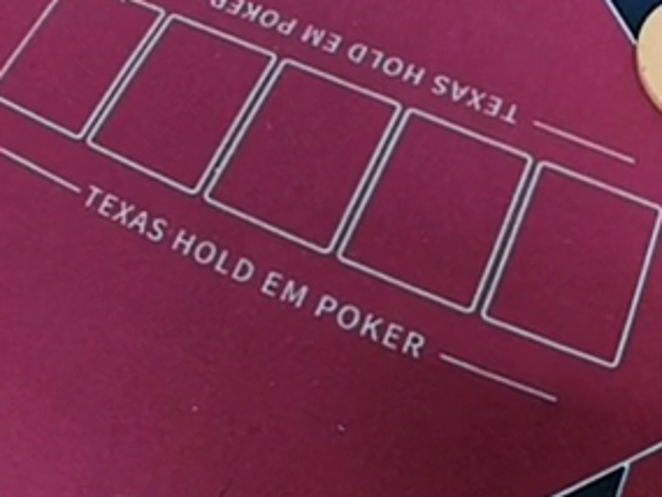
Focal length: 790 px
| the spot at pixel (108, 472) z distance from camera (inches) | 6.9 |
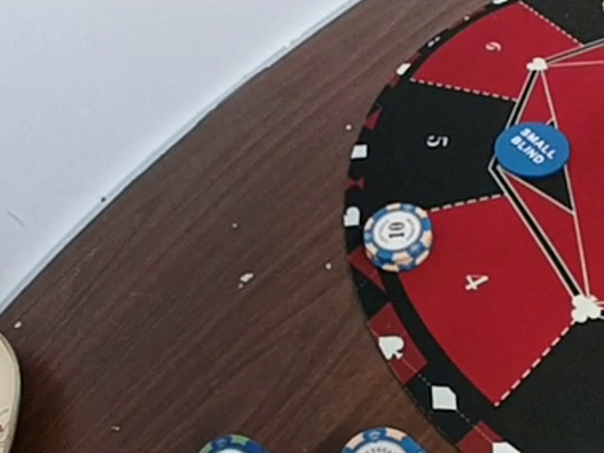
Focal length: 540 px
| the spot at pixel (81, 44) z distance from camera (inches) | 15.9 |
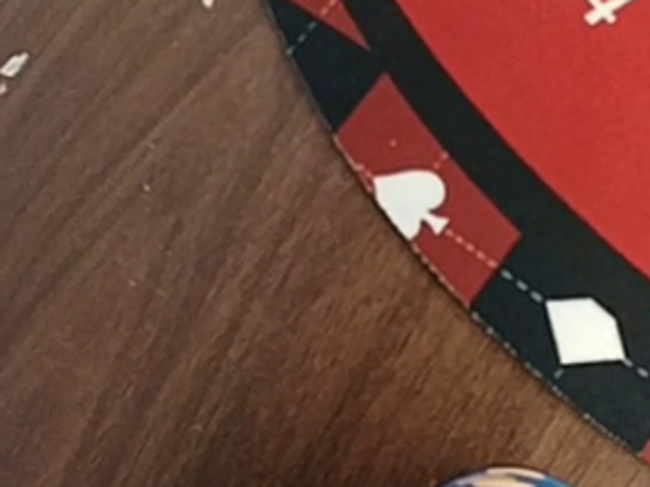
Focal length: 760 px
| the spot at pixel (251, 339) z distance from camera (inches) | 5.9 |
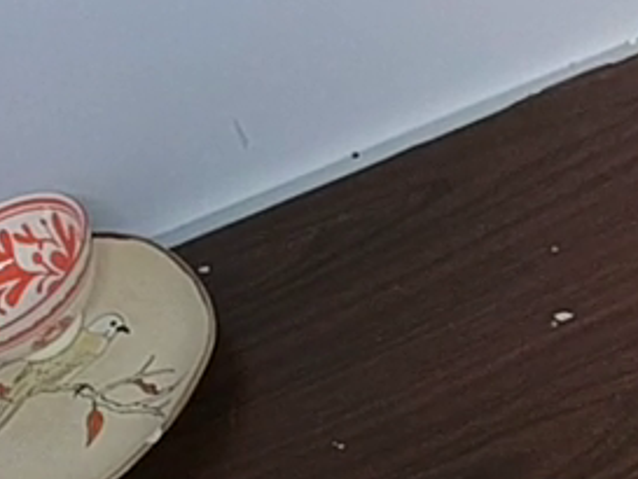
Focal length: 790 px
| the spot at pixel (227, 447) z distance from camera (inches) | 14.8 |
